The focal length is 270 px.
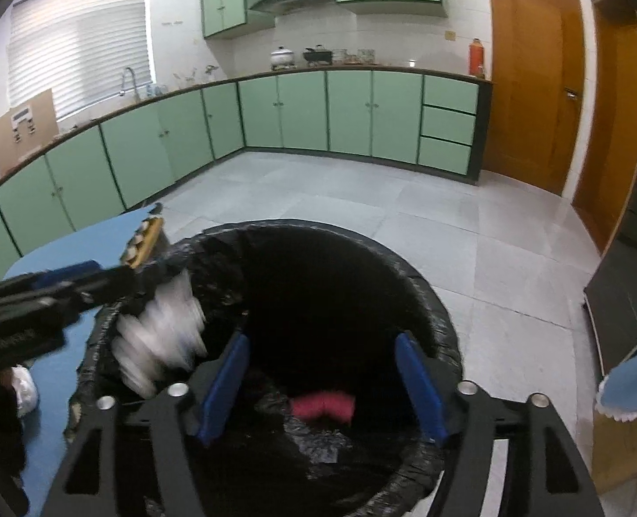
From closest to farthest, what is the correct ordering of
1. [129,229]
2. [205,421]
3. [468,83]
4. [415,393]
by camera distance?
[205,421], [415,393], [129,229], [468,83]

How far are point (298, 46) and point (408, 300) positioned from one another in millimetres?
2843

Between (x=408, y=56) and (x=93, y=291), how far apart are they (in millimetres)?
2530

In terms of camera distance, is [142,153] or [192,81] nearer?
[142,153]

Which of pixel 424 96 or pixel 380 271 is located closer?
pixel 380 271

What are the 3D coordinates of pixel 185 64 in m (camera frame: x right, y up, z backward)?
(-1.341, 1.955, -1.934)

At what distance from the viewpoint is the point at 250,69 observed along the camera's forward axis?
2430 millimetres

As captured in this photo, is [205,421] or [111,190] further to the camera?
[111,190]

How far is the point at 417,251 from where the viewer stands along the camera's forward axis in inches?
43.72

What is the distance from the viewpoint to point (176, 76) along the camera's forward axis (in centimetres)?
190.9

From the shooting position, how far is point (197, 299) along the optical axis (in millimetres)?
294

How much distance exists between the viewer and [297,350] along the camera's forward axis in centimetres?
37.5

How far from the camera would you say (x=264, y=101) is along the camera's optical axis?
207.9cm

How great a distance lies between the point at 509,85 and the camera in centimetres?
141.9

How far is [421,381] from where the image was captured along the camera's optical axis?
8.0cm

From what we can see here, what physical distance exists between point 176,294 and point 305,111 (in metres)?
2.107

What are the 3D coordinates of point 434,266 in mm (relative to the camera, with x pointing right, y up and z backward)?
(474, -32, -1028)

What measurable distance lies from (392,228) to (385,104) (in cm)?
103.1

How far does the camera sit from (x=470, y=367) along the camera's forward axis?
67.0 centimetres

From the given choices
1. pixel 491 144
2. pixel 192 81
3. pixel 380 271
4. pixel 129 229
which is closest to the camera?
pixel 380 271

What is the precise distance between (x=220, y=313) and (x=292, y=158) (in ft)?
6.831

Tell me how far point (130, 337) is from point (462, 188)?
1.910m

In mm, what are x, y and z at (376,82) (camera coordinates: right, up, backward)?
(399, 1241, -1565)
